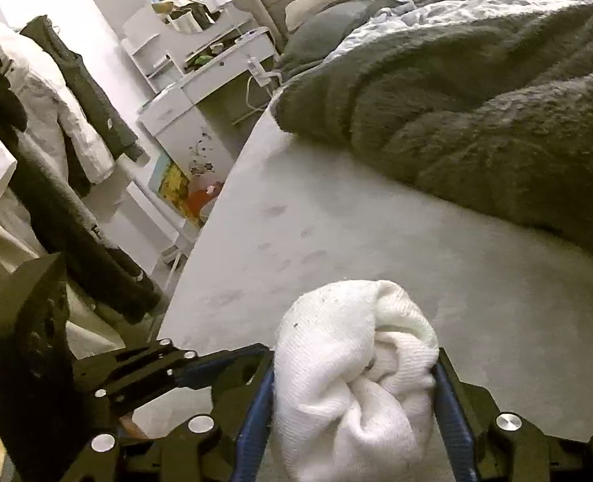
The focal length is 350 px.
Find which of the spot at pixel (390, 251) and the spot at pixel (251, 468) lies farther from the camera. Answer in JSON.
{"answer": "spot at pixel (390, 251)"}
What is the distance between the camera and the spot at pixel (264, 170) (cm)? Answer in JSON.
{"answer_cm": 52.0}
Which of the white wad at (350, 393) and the spot at pixel (348, 146) is the camera farther from? Answer in JSON.
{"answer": "spot at pixel (348, 146)"}
how far is the white wad at (350, 393) from the spot at pixel (390, 251) in real life
Measure in cm. Answer in JSON.
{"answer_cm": 15.7}
Would you say the spot at pixel (463, 284) is behind the spot at pixel (176, 167), depth-wise, from the camera's view? Answer in JSON.
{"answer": false}
Give an estimate of the distance between the spot at pixel (463, 284) and the spot at pixel (368, 344). Measure in cm. Answer in JSON.
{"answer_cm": 11.0}
How much is the distance from the spot at pixel (348, 146) to the spot at pixel (264, 170) (cm)? Answer in JSON.
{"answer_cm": 16.4}
is the camera less than 8 centimeters away from the spot at pixel (368, 344)
Answer in JSON.
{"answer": false}
